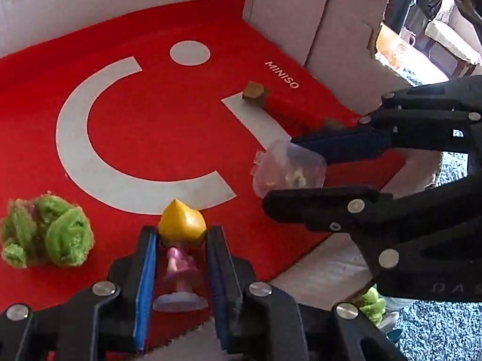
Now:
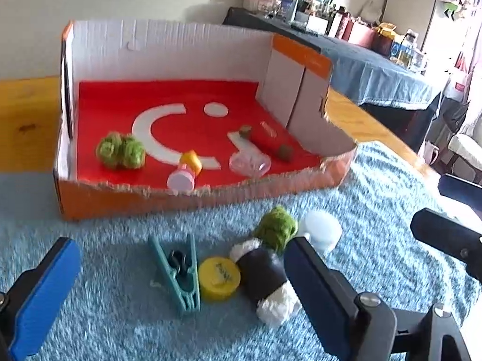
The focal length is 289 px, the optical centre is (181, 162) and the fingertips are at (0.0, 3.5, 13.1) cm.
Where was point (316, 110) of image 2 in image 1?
[361, 45]
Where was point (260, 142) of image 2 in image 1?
[283, 109]
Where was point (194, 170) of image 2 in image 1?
[194, 243]
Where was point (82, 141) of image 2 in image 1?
out of view
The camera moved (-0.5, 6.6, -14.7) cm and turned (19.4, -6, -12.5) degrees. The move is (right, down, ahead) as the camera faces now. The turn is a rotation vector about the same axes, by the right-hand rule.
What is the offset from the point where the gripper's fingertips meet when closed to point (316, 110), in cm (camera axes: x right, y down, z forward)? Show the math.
Same point in image 1: (361, 45)
Lens distortion: too large to triangulate
Depth by eye ≈ 31.1 cm
Right of the camera ≈ 15.9 cm
Down from the camera ≈ -6.1 cm
From the fingertips = (right, down, depth) - fingertips = (15.9, -6.1, 31.1) - (0.0, 3.5, 13.1) = (15.9, -9.6, 18.0) cm
Would closing now pinch that exact spot? no
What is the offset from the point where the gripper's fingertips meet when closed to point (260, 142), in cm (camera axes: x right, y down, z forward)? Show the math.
Same point in image 1: (283, 109)
Lens distortion: small
With the camera's turn undone = (283, 109) rotated by (-19.4, 6, 12.5) degrees = (318, 235)
Shift in y = 235 - 142 = 93 px
Pixels from centre = 235 - 162 = 73 px
Depth = (focal length · move down - pixels from centre · move ahead) / shift = (289 · 6.6 - 73 · (-14.7)) / 93 = (1907.4 - (-1073.1)) / 93 = 2980.5 / 93 = 32.0 cm
Right of the camera ≈ 8.9 cm
Down from the camera ≈ -2.3 cm
From the fingertips = (right, down, depth) - fingertips = (8.9, -2.3, 32.0) - (0.0, 3.5, 13.1) = (8.9, -5.8, 18.9) cm
Would closing now pinch that exact spot? no
